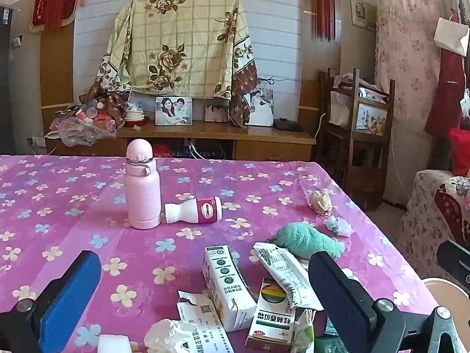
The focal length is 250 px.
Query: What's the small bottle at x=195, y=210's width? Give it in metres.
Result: The width across the small bottle at x=195, y=210 works out to 0.047 metres.
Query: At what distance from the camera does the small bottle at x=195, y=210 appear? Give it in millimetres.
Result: From where the picture was taken, the small bottle at x=195, y=210 is about 468 millimetres away.
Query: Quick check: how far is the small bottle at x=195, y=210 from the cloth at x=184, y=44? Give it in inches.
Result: Between the small bottle at x=195, y=210 and the cloth at x=184, y=44, the distance is 54.6 inches.
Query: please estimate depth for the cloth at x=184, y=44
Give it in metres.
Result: The cloth at x=184, y=44 sits 1.447 metres from the camera.
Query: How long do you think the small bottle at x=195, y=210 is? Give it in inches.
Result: The estimated length of the small bottle at x=195, y=210 is 4.3 inches.
